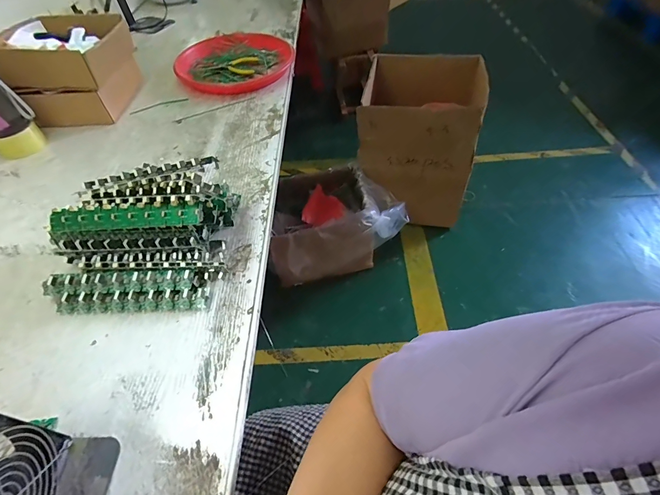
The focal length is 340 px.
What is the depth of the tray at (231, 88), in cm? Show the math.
Opposite edges: (173, 63), (292, 63)
Real size ≈ 30.2 cm
Apparent size = 292 - 173 = 119 px
Depth = focal length · real size / apparent size = 340 · 30.2 / 119 = 86.3 cm
